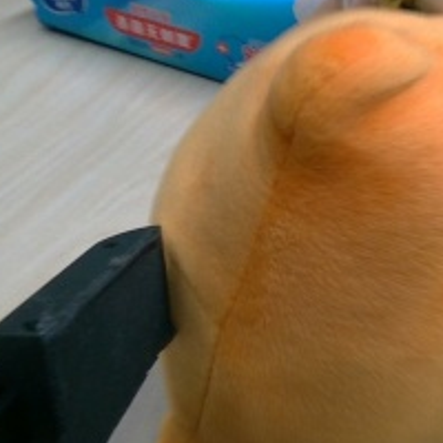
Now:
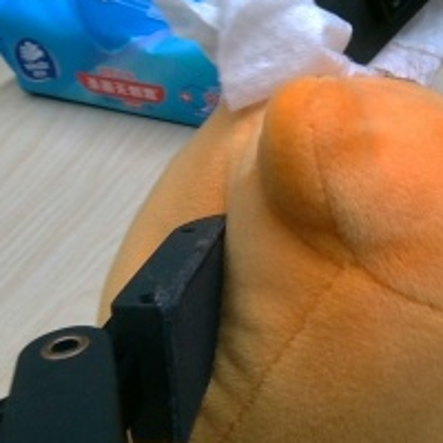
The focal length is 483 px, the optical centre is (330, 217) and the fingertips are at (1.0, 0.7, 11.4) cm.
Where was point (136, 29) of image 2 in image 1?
out of view
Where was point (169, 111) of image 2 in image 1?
[200, 63]
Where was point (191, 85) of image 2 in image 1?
[231, 35]
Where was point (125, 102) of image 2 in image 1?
[152, 48]
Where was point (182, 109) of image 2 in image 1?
[216, 62]
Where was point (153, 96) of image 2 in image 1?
[187, 43]
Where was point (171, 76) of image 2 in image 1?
[211, 23]
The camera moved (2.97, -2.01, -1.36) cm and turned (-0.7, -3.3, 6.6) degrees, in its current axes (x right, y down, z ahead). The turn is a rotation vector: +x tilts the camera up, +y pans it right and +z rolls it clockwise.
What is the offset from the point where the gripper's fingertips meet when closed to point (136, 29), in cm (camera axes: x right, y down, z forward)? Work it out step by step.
Match in image 1: out of view, so can't triangulate
Depth by eye ~ 27.2 cm
Right of the camera = (x - centre x) * depth / focal length = (136 - 330) * 27.2 / 483 = -10.9 cm
Down from the camera = (y - centre y) * depth / focal length = (29 - 217) * 27.2 / 483 = -10.6 cm
From the fingertips = (right, down, depth) - fingertips = (-10.9, -10.6, 27.2) - (1.0, 0.7, 11.4) = (-11.9, -11.3, 15.8) cm
Between the fingers? no
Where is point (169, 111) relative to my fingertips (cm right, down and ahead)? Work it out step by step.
Match in image 1: (200, 63)
Lens distortion: small
Without the rotation = (200, 63) rotated by (0.7, 3.3, -6.6) degrees = (212, 73)
Disparity in x = 212 - 169 = 43 px
Pixels from centre = 212 - 330 = -118 px
Depth = (focal length * move right - pixels from centre * move ahead) / disparity = (483 * 2.97 - (-118) * (-1.36)) / 43 = (1434.51 - 160.48) / 43 = 1274.03 / 43 = 29.6 cm
Right of the camera = (x - centre x) * depth / focal length = (169 - 330) * 29.6 / 483 = -9.9 cm
Down from the camera = (y - centre y) * depth / focal length = (111 - 217) * 29.6 / 483 = -6.5 cm
From the fingertips = (right, down, depth) - fingertips = (-9.9, -6.5, 29.6) - (1.0, 0.7, 11.4) = (-10.9, -7.2, 18.2) cm
Between the fingers? no
